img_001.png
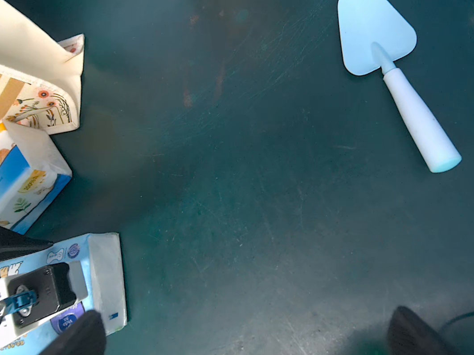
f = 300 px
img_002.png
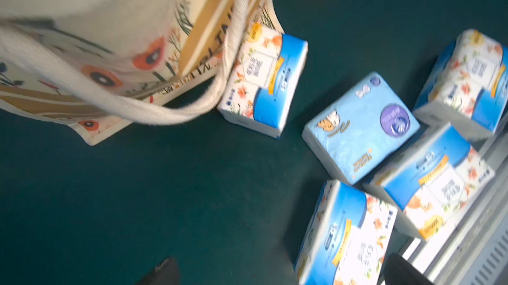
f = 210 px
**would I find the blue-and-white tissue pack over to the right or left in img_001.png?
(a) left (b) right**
a

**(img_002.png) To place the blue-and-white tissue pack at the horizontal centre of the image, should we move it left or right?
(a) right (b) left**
b

